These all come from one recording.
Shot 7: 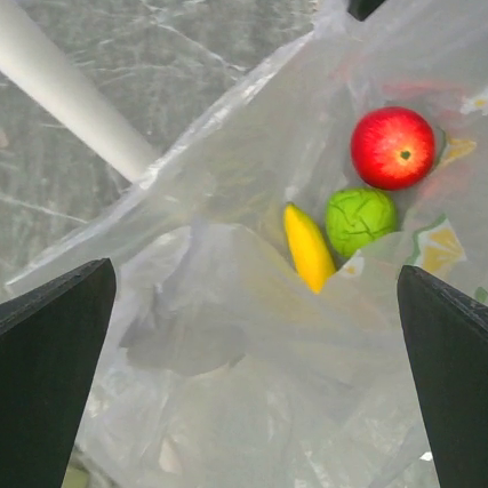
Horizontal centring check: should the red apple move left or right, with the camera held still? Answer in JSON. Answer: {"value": "left"}
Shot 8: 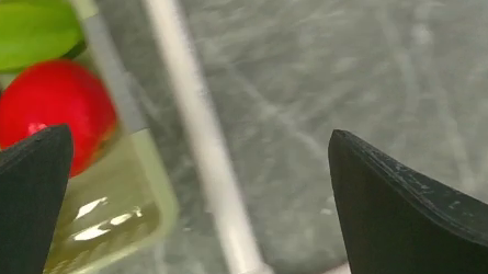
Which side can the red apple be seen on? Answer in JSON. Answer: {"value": "left"}
